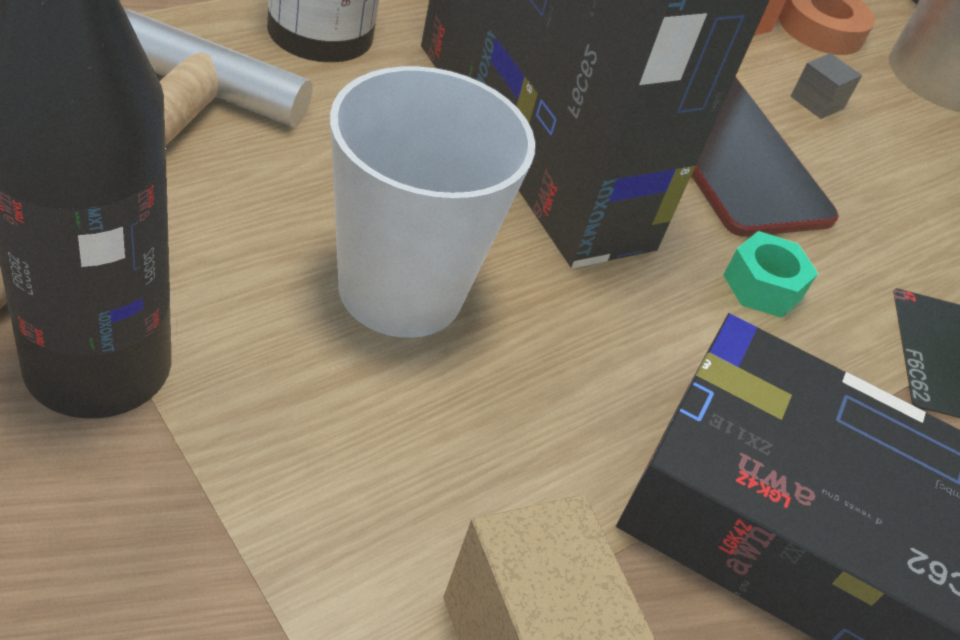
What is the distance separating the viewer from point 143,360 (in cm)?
41.3

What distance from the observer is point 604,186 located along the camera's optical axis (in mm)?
497

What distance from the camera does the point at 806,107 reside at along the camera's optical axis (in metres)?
0.687

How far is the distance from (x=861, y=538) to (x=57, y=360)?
1.030 feet

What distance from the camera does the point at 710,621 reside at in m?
0.417

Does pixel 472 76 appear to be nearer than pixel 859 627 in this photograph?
No

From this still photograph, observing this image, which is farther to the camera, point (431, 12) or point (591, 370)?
point (431, 12)

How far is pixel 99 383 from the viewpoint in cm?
40.7

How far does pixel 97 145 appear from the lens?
0.326 meters

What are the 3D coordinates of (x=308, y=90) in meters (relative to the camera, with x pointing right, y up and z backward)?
(-0.093, 0.125, -0.566)

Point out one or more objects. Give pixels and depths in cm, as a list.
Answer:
- cube [825, 85]: 67.0 cm
- cup [406, 229]: 42.1 cm

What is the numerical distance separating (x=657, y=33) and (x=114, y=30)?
0.222 meters

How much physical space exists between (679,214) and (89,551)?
356 millimetres

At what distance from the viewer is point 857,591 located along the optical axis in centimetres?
39.1

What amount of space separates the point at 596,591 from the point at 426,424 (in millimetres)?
131

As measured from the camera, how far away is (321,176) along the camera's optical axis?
54.8 centimetres

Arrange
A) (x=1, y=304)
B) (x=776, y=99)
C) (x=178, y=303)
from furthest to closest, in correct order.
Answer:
(x=776, y=99) > (x=178, y=303) > (x=1, y=304)

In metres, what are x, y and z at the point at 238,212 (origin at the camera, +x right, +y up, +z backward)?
(-0.120, 0.053, -0.518)
